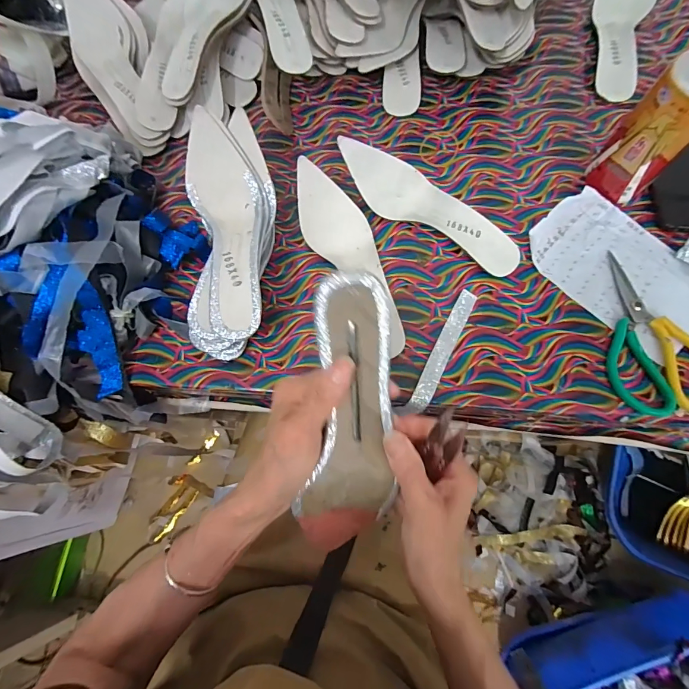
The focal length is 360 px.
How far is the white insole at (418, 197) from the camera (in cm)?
43.8
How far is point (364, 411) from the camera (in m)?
0.258
